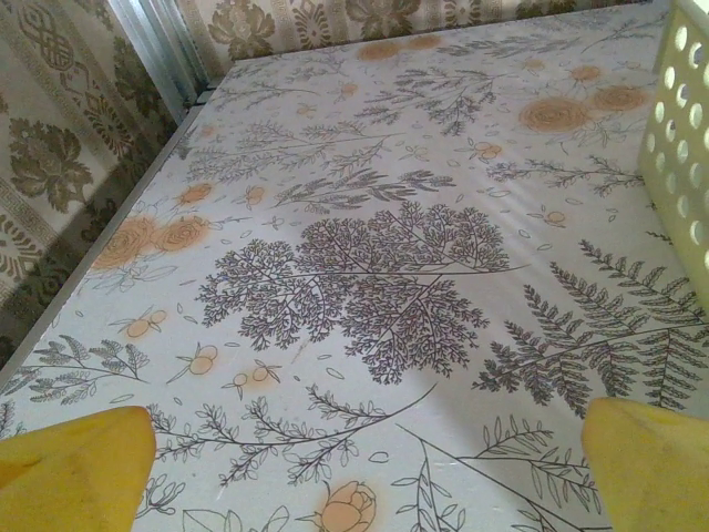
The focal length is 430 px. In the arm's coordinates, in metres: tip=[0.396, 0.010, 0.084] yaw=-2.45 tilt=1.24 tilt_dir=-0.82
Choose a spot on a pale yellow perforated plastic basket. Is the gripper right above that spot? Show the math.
Pale yellow perforated plastic basket: at (672, 161)
Going straight down, the gripper lands at: (402, 511)
Gap right in the image ≈ 0.126 m
Gap up in the image ≈ 0.113 m
Image right, in the arm's axes = (cos(yaw), sin(yaw)) = (cos(-2.45), sin(-2.45)) = (-0.770, -0.638)
Image up, in the arm's axes = (-sin(yaw), cos(yaw)) = (0.638, -0.770)
Move = gap right × image right + gap up × image up = 0.126 × (-0.770, -0.638) + 0.113 × (0.638, -0.770) = (-0.025, -0.167) m
Target = tip + move = (0.396, 0.010) + (-0.025, -0.167) = (0.371, -0.157) m
Distance to move = √((-0.025)² + (-0.167)²) = 0.169 m
Lined up (within 0.02 m)? 0.169 ≥ 0.02, so no
